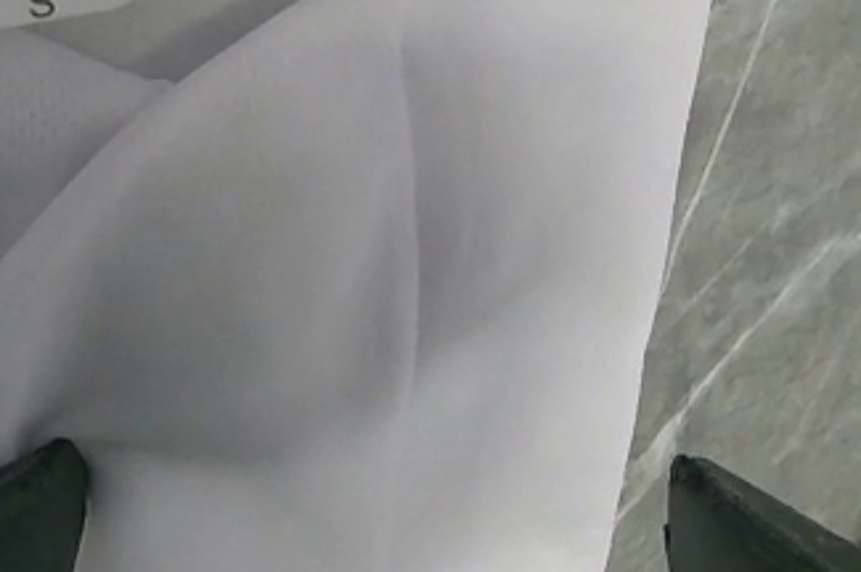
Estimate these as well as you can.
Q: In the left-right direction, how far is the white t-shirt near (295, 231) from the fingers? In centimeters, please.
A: From here, 1.1 cm to the left.
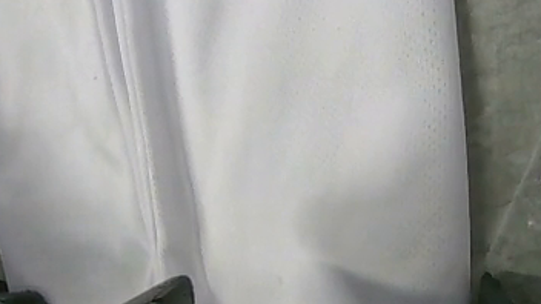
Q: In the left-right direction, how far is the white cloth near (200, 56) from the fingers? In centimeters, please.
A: From here, 4.1 cm to the left.
